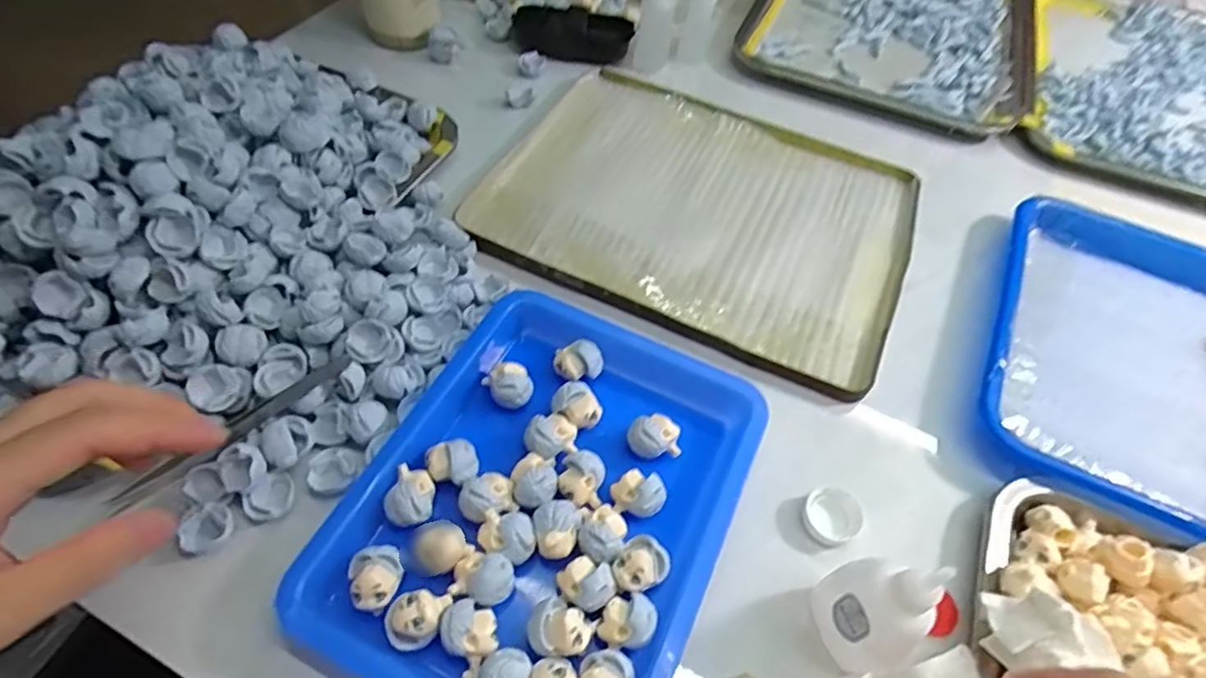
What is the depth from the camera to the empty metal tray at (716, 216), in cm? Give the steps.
Edge pixels: (458, 204), (878, 371)
Real span across the view ≈ 34.5 cm
Apparent span = √((878 − 458)² + (371 − 204)²) = 452 px
Focal length ≈ 620 px
Depth = focal length × real span ÷ apparent span = 620 × 34.5 ÷ 452 = 47.3 cm
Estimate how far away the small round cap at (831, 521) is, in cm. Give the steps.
Edge pixels: (800, 517), (863, 517)
Real span across the view ≈ 3.4 cm
Apparent span = 863 − 800 = 63 px
Depth = focal length × real span ÷ apparent span = 620 × 3.4 ÷ 63 = 33.5 cm
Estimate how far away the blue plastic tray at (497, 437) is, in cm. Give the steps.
Edge pixels: (281, 579), (711, 576)
Real span across the view ≈ 22.2 cm
Apparent span = √((711 − 281)² + (579 − 576)²) = 430 px
Depth = focal length × real span ÷ apparent span = 620 × 22.2 ÷ 430 = 32.0 cm
